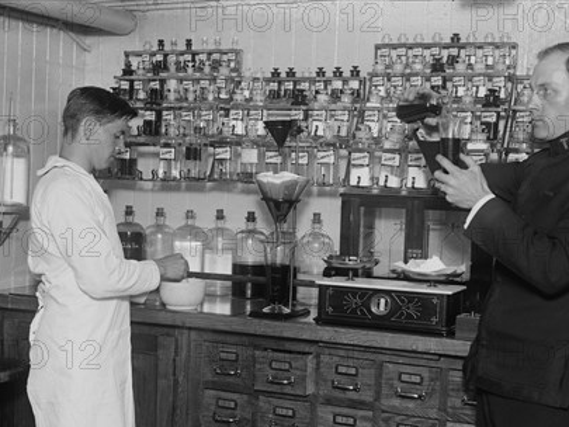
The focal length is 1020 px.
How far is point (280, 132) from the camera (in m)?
4.617
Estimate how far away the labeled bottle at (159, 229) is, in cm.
526.8
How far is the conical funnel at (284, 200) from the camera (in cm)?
439.1
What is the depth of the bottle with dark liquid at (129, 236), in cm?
509.8
